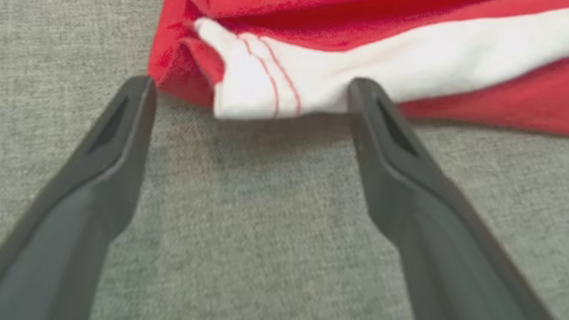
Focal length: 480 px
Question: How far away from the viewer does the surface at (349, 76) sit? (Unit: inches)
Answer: 4.5 inches

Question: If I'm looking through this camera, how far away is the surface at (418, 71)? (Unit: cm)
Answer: 12.4 centimeters

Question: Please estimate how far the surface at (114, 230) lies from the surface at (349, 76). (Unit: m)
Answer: 0.064 meters

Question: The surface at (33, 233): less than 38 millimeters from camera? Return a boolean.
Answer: false

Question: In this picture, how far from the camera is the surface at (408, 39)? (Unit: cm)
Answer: 12.7 centimeters

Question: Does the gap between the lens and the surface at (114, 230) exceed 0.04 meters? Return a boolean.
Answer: true

